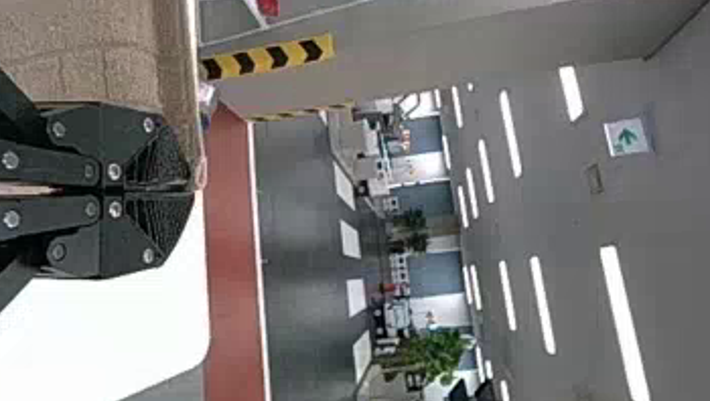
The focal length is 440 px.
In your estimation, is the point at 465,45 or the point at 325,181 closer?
the point at 465,45

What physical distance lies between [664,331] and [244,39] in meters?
3.37

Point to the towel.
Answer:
(76, 17)

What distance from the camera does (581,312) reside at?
473.7 centimetres

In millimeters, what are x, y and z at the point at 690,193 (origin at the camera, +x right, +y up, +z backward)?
(1959, 44, -2626)

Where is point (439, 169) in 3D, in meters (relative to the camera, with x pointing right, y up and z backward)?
(2.474, 0.943, -13.148)

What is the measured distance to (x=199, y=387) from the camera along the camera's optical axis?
2.10 meters

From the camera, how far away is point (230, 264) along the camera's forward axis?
2.65 metres

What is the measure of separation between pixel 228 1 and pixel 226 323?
1829 millimetres

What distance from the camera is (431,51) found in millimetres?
2446

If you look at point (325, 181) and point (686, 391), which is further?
point (325, 181)

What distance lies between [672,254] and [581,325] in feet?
7.06

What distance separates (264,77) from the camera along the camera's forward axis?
2.52 metres

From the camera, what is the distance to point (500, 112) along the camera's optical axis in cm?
718.8

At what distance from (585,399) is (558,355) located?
0.82 m

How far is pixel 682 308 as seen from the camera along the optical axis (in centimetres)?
288.0

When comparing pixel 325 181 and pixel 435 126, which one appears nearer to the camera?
pixel 325 181

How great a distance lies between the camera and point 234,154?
2.94 metres
